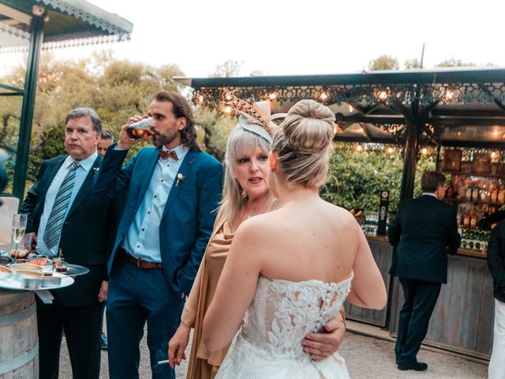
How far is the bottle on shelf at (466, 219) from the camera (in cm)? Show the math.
Opposite edges: (467, 212), (465, 227)
True span ≈ 25.9 cm
Span in the image = √((467 − 465)² + (227 − 212)²) = 15 px
Focal length ≈ 460 px
Distance from the camera = focal length × true span / span in the image = 460 × 25.9 / 15 = 794.3 cm
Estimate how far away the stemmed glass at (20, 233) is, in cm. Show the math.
Opposite edges: (18, 213), (16, 258)
True span ≈ 25.4 cm
Span in the image = √((18 − 16)² + (258 − 213)²) = 45 px
Distance from the camera = focal length × true span / span in the image = 460 × 25.4 / 45 = 259.6 cm
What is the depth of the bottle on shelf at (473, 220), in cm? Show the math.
Opposite edges: (473, 210), (472, 228)
True span ≈ 29.4 cm
Span in the image = √((473 − 472)² + (228 − 210)²) = 18 px
Distance from the camera = focal length × true span / span in the image = 460 × 29.4 / 18 = 751.3 cm
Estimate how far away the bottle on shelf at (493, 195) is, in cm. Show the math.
Opposite edges: (494, 188), (493, 203)
True span ≈ 25.0 cm
Span in the image = √((494 − 493)² + (203 − 188)²) = 15 px
Distance from the camera = focal length × true span / span in the image = 460 × 25.0 / 15 = 766.7 cm
